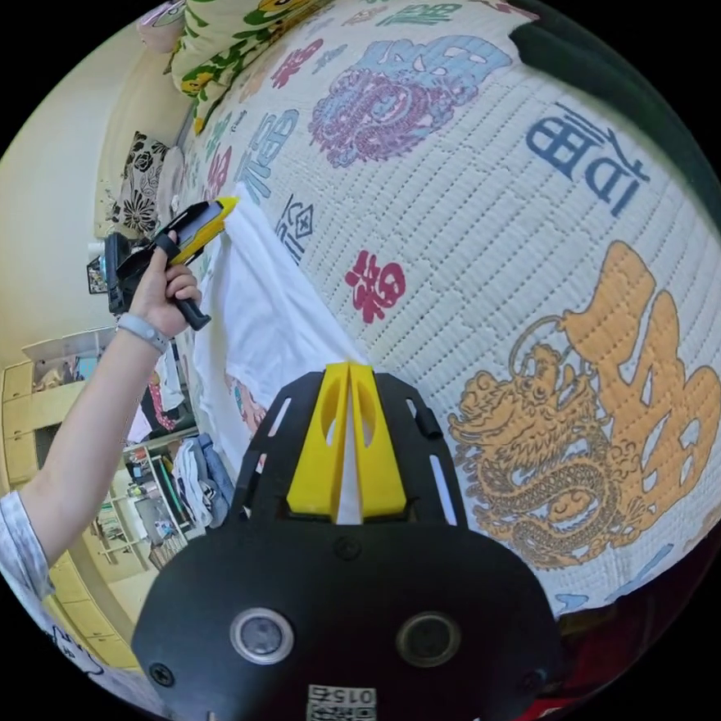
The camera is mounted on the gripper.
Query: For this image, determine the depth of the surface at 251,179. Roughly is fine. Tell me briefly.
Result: I'd estimate 23 cm.
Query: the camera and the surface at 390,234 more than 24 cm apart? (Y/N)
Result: N
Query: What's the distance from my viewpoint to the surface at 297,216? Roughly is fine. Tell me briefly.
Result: That's 18 cm.
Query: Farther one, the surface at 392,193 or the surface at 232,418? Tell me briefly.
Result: The surface at 232,418 lies farther out.
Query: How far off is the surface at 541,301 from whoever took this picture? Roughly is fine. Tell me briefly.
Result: Close to 9 cm.
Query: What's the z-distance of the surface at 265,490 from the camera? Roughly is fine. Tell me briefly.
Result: About 6 cm.
